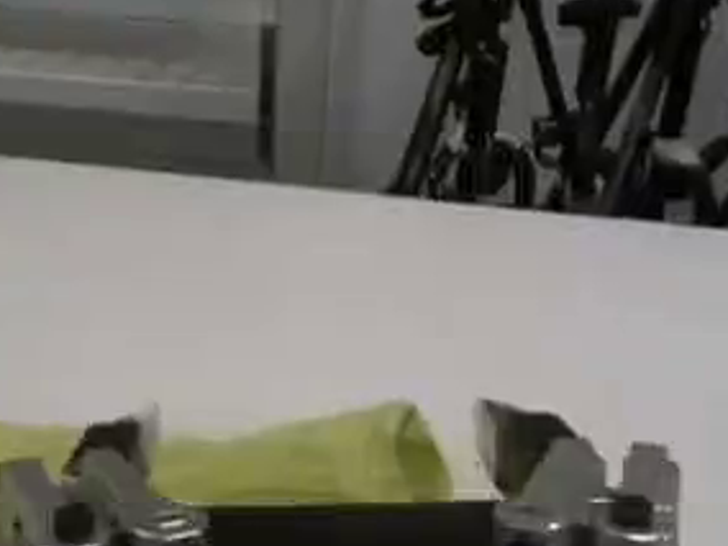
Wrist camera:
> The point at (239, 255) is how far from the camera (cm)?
50.8 centimetres
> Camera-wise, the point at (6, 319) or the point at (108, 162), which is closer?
the point at (6, 319)
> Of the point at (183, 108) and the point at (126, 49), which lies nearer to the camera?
the point at (183, 108)
